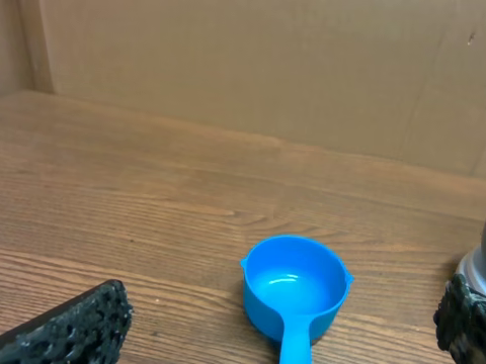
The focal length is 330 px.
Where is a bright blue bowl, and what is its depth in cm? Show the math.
Location: (297, 276)
Endpoints: (263, 334), (315, 240)
Apparent size = √((315 − 263)² + (334 − 240)²) = 107 px
Actual size ≈ 9.4 cm
Distance from the camera = focal length × actual size / apparent size = 330 × 9.4 / 107 = 29.0 cm
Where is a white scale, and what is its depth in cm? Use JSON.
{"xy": [470, 266], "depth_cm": 33.5}
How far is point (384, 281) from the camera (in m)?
0.346
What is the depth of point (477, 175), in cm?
62.8
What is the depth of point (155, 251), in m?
0.331
